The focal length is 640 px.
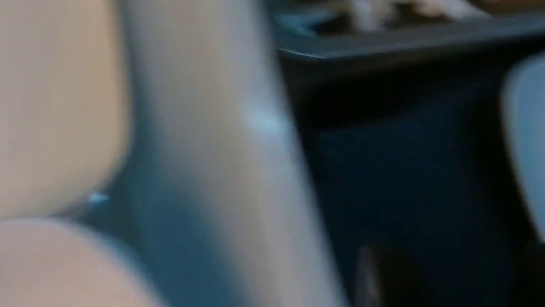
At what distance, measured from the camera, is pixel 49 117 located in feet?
0.974

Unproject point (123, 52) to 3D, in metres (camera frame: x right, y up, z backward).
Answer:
(-0.076, 0.052, -0.322)

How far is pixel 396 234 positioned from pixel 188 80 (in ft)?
0.658

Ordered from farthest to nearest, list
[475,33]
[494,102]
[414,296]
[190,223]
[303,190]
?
1. [494,102]
2. [475,33]
3. [190,223]
4. [303,190]
5. [414,296]

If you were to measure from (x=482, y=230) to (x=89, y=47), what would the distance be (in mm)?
288

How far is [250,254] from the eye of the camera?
252 mm

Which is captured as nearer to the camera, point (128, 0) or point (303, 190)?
point (303, 190)

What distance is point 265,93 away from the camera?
0.254 meters

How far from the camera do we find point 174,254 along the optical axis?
0.331 metres

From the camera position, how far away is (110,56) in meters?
0.315

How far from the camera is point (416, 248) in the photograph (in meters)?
0.425

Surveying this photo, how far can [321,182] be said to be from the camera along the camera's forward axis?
1.347 feet

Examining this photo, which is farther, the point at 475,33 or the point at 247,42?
the point at 475,33

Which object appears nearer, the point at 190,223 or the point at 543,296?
the point at 543,296

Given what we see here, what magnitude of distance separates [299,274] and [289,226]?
0.058ft

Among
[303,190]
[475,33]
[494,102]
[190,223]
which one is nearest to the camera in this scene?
[303,190]

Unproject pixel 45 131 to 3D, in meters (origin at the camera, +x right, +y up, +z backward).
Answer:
(-0.107, 0.010, -0.294)

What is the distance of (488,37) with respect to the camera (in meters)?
0.383

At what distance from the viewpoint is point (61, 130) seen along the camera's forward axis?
296 millimetres

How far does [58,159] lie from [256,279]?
11.2 cm

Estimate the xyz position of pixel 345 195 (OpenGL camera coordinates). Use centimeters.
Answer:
(4.6, -2.7, -41.5)

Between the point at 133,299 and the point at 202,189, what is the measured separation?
0.254 feet

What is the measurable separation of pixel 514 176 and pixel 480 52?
94 millimetres
